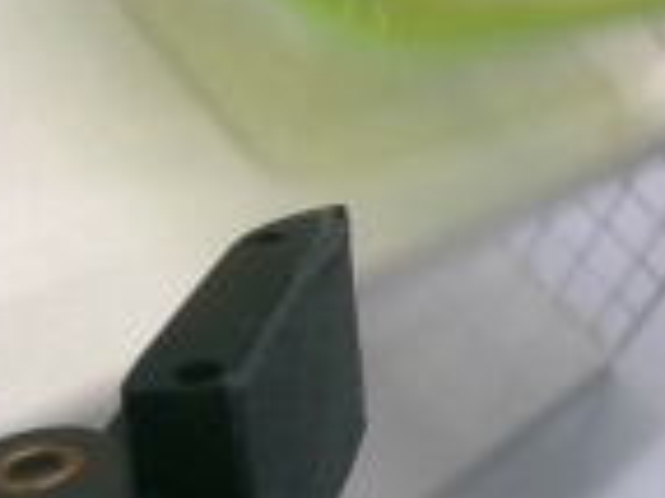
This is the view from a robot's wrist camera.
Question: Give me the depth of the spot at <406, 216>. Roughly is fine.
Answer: 23 centimeters

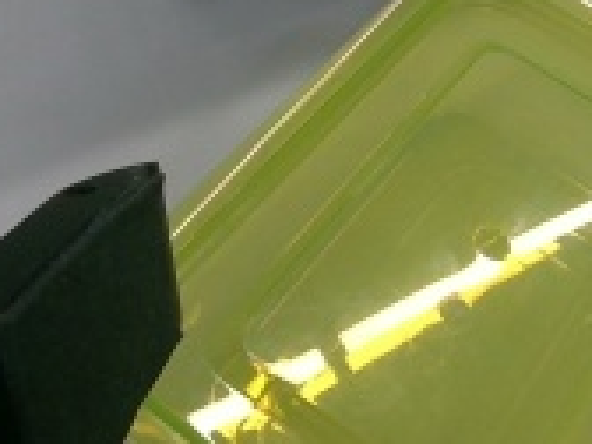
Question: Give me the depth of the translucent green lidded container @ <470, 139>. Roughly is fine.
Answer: 22 centimeters

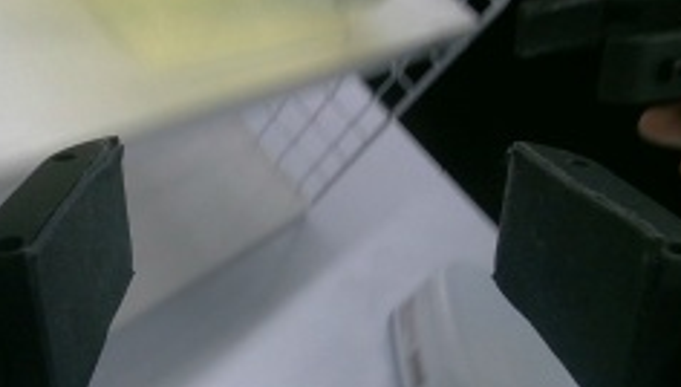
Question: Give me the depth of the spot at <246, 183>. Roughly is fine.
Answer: 46 centimeters

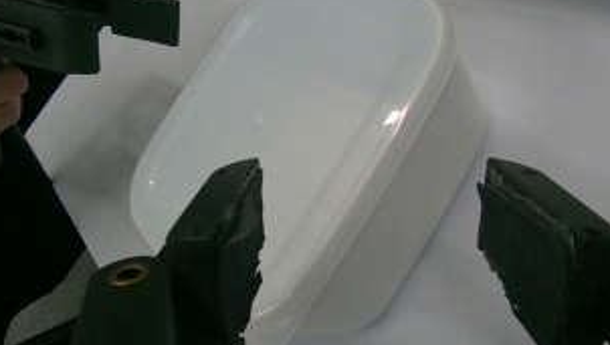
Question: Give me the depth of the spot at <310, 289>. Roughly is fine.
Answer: 12 centimeters

